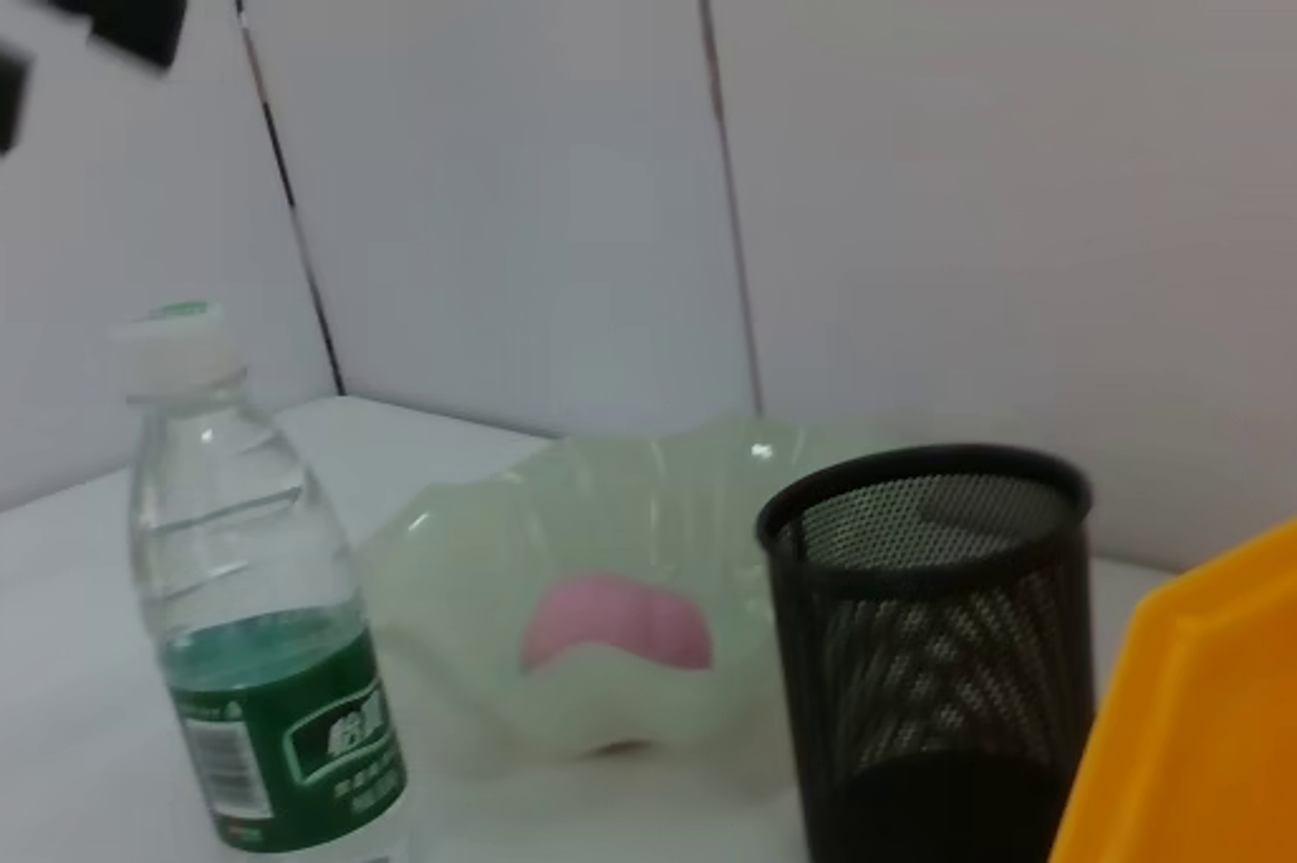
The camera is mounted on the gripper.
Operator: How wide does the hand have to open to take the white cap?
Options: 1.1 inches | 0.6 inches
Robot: 1.1 inches
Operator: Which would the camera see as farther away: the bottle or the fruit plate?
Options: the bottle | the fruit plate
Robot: the fruit plate
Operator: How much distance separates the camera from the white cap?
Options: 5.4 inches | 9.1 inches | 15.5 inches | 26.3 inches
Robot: 15.5 inches
